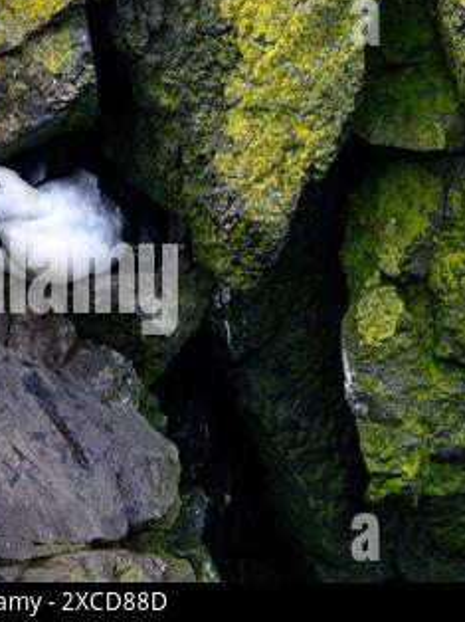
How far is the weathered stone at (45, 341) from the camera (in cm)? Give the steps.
Edge pixels: (5, 341), (76, 341)
Real size ≈ 33.2 cm
Size in the image = 76 − 5 = 71 px
Focal length ≈ 1660 px
Distance = focal length × real size ÷ size in the image = 1660 × 33.2 ÷ 71 = 776.2 cm
